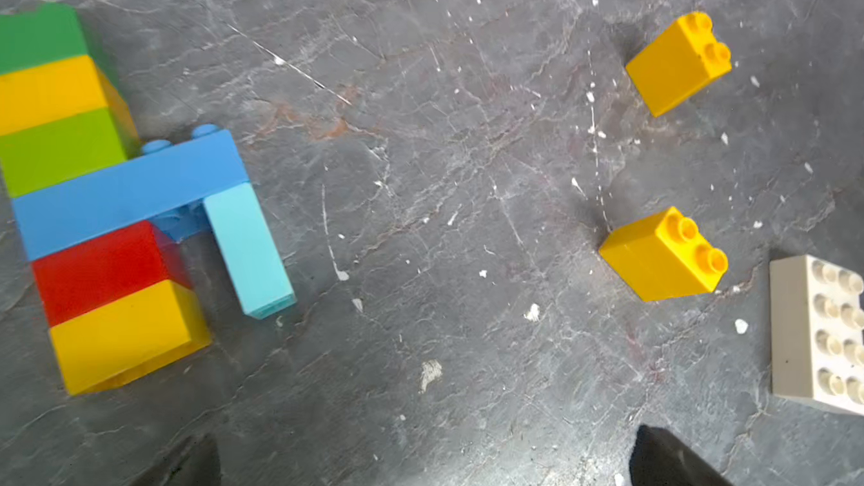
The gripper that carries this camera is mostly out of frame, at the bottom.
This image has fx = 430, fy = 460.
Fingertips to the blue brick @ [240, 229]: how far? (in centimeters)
about 8.8 cm
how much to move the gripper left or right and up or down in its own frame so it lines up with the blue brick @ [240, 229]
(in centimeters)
6.0 cm to the left / 2.2 cm up
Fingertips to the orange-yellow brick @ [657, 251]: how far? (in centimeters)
about 12.9 cm
